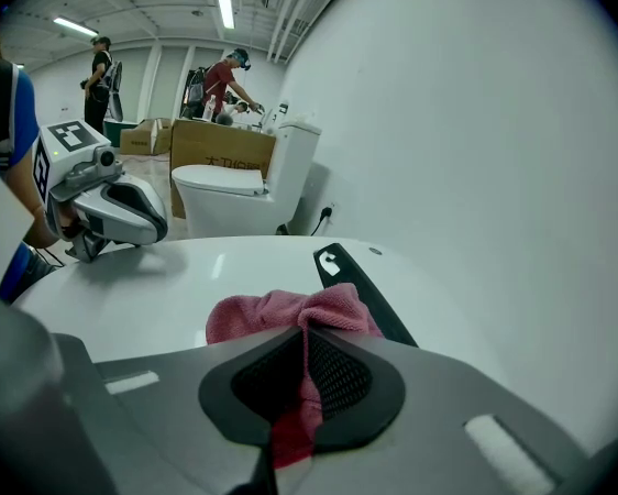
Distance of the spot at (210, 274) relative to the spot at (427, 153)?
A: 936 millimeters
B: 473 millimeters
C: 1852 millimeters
B: 473 millimeters
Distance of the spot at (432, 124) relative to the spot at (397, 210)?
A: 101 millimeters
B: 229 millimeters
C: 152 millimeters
B: 229 millimeters
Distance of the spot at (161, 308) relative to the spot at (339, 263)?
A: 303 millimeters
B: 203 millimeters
B: 203 millimeters
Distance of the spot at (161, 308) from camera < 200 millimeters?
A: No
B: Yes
B: Yes
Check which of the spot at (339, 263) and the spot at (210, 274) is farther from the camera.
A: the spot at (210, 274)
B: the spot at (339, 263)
B: the spot at (339, 263)
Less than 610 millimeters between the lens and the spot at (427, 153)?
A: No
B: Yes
B: Yes
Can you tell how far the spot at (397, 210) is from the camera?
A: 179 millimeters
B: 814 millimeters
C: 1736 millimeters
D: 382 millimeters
D: 382 millimeters
